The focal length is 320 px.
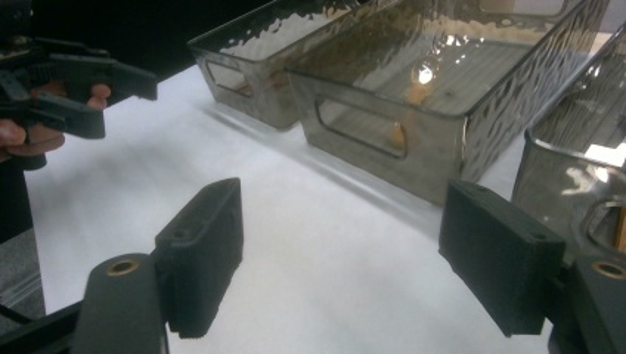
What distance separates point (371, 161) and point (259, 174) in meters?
0.103

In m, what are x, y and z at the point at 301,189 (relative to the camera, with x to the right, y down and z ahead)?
(-0.009, 0.010, 0.265)

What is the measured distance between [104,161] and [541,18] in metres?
0.497

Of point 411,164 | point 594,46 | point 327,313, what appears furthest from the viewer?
point 594,46

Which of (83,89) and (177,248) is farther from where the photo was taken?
(83,89)

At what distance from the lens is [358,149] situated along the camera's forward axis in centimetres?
24.9

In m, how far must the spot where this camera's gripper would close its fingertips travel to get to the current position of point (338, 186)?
0.147

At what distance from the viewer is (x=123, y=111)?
452mm

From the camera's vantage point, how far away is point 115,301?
0.053m

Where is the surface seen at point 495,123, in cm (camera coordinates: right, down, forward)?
(11.6, -3.4, 20.3)

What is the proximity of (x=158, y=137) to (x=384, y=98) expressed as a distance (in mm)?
289

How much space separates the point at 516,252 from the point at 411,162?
0.487 ft

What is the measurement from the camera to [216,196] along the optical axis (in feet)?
0.272

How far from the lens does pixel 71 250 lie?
10.61 inches

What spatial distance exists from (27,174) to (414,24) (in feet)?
1.591

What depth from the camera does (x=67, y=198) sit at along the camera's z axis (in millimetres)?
326

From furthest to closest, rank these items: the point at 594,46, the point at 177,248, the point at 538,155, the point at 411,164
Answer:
the point at 594,46 > the point at 411,164 > the point at 538,155 > the point at 177,248

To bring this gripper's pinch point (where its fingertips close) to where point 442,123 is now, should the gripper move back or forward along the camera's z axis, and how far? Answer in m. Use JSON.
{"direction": "forward", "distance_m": 0.062}

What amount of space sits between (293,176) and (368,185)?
0.067 m

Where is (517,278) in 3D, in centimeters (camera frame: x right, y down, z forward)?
(4.4, 2.2, 6.8)

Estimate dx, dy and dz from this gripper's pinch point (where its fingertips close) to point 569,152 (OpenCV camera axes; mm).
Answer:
(99, -17, 22)

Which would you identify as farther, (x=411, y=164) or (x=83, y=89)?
(x=83, y=89)

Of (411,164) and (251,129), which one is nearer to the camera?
(411,164)

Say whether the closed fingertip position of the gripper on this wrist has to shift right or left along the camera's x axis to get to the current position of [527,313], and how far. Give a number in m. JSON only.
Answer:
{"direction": "right", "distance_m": 0.038}

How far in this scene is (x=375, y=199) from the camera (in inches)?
9.46

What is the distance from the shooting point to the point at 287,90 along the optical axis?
31.0 centimetres

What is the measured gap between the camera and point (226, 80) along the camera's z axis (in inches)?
13.90
